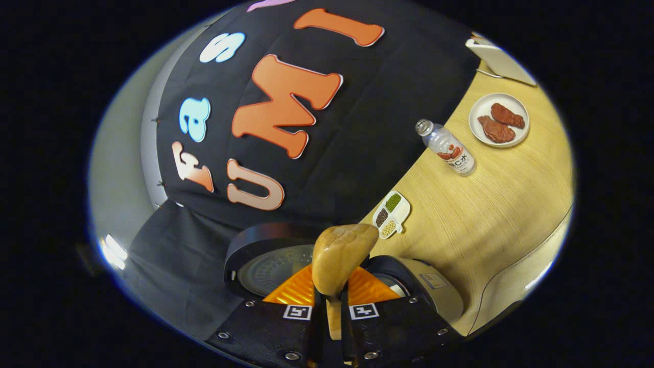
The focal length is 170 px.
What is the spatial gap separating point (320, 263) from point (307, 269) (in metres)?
0.043

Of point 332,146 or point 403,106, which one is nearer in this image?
point 403,106

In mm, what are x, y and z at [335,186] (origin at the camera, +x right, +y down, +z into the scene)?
(32, 1, 663)

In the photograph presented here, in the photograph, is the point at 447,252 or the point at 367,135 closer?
the point at 447,252

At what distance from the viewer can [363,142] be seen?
1.760 feet

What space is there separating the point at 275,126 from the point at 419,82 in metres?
0.523

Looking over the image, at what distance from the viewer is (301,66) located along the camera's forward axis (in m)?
0.374

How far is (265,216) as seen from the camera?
2.589 feet

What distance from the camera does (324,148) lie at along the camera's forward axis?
564mm

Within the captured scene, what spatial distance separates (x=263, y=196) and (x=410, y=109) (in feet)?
2.337

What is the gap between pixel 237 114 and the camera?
0.483 meters

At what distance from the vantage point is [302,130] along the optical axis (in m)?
0.525

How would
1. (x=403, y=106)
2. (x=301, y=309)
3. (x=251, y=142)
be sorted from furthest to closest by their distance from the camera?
(x=251, y=142) → (x=403, y=106) → (x=301, y=309)

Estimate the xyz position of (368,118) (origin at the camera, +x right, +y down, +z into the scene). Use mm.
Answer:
(132, -251, 478)

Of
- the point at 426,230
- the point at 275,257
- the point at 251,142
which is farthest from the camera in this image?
the point at 251,142

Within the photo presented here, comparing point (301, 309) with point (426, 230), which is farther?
point (426, 230)

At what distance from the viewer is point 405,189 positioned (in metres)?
0.544

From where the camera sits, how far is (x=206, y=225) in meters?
0.643

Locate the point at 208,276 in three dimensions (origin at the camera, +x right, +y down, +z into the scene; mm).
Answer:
(-809, 687, 712)

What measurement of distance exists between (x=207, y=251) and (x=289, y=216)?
56.4 centimetres

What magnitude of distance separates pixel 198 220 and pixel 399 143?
3.252ft

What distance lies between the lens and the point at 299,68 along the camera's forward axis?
37.7 cm

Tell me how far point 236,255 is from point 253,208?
0.659 m
